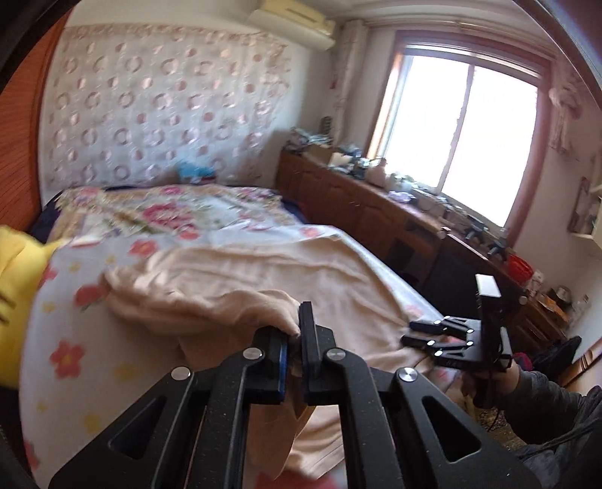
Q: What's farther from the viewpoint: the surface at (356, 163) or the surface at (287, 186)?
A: the surface at (287, 186)
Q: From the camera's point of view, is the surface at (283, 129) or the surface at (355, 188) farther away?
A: the surface at (283, 129)
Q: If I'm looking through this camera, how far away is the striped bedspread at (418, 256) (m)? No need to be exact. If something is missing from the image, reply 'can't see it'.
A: can't see it
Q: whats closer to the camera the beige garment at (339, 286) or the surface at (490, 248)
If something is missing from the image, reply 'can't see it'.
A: the beige garment at (339, 286)
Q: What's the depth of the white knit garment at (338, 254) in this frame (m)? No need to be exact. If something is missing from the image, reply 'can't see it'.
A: can't see it
